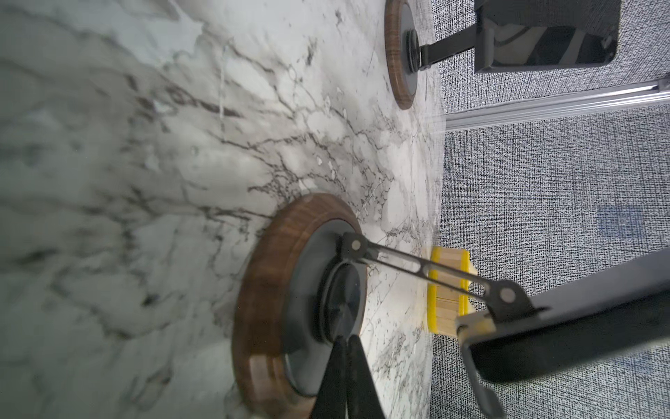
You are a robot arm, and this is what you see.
Centering the claw on the wood-based round stand at (282, 344) means moving it 0.8 inches to the left and 0.7 inches up.
The camera sees the wood-based round stand at (282, 344) at a depth of 3.1 inches.
